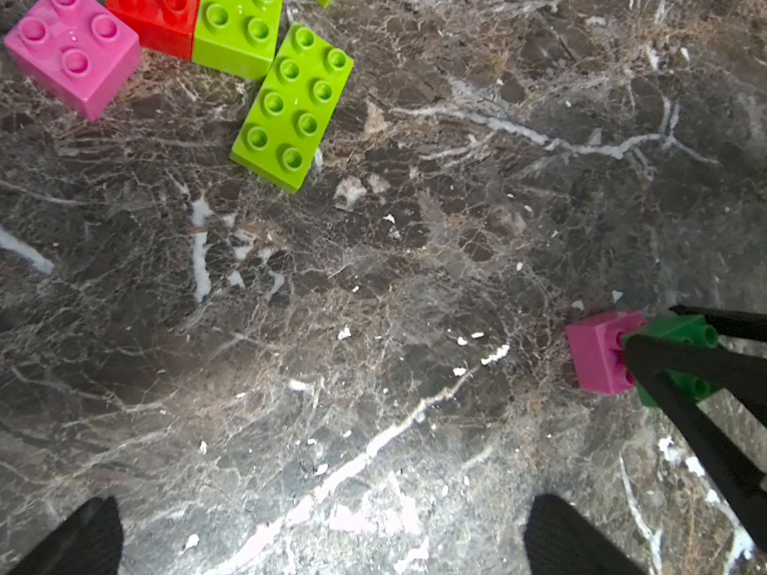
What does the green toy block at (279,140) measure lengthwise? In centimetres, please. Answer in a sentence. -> The estimated length of the green toy block at (279,140) is 6.5 cm.
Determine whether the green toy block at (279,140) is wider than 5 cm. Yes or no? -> No.
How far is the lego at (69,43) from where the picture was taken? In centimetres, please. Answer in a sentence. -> Seen from the camera, the lego at (69,43) lies at a depth of 16.0 cm.
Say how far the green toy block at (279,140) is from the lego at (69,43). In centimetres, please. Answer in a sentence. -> Going straight from the green toy block at (279,140) to the lego at (69,43) covers 8.1 cm.
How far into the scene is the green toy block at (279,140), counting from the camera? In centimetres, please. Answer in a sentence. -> The distance from the camera to the green toy block at (279,140) is 19.1 cm.
